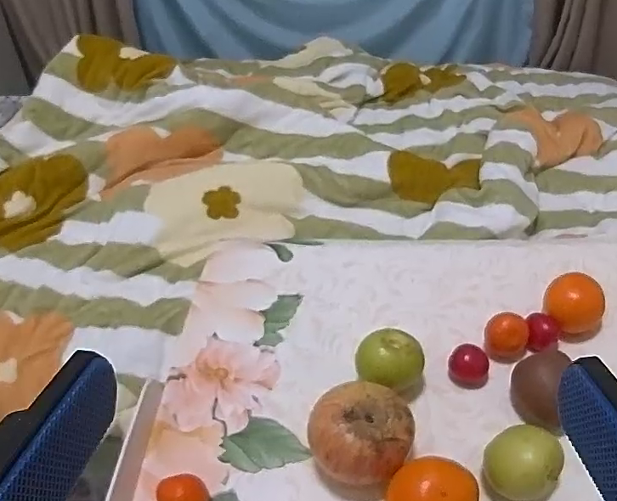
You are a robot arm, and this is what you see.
The estimated depth of pixel column 52, row 154 from the camera is 38.8 inches.
The camera is separated from pixel column 145, row 103 by 42.2 inches.
The estimated distance from pixel column 52, row 154 to pixel column 428, row 341 is 34.7 inches.
The camera sees pixel column 138, row 311 at a depth of 29.2 inches.
Pixel column 152, row 390 and pixel column 145, row 103 are 33.1 inches apart.
